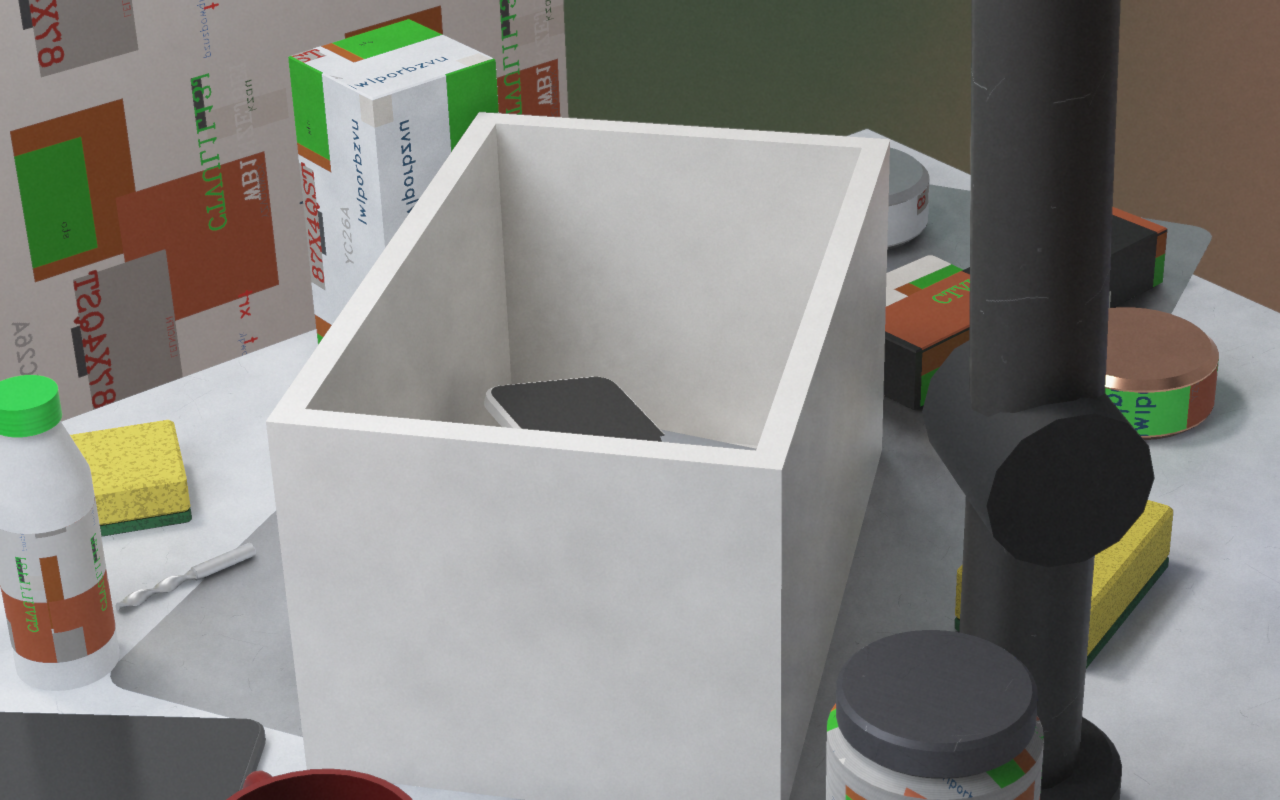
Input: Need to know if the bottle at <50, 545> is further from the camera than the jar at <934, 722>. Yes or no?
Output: yes
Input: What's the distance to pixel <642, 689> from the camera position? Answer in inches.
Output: 38 in
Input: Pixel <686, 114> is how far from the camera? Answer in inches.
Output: 156 in
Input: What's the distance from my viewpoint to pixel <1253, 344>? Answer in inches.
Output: 52 in
